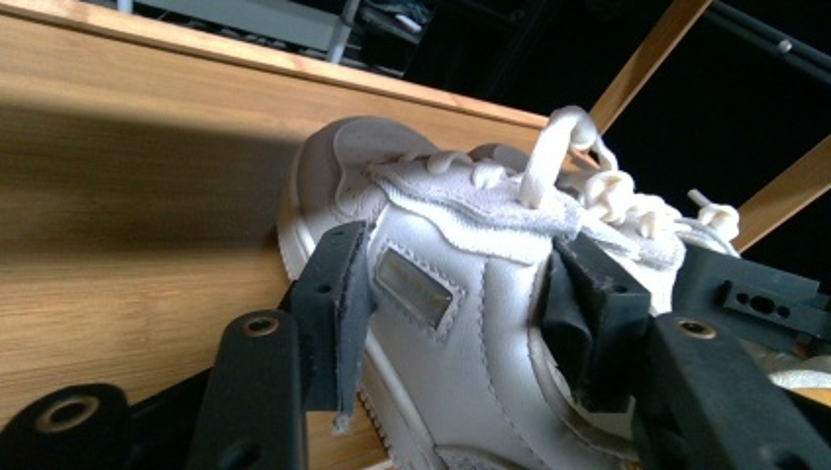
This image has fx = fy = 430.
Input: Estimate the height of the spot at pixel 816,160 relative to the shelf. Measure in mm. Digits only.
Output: 96
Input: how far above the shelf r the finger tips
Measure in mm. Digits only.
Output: 45
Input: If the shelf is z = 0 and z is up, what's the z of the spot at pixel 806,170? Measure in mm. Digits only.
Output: 90
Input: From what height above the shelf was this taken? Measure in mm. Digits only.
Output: 112
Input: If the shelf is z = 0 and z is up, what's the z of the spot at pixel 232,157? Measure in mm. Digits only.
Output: 0
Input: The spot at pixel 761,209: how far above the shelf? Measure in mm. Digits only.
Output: 60
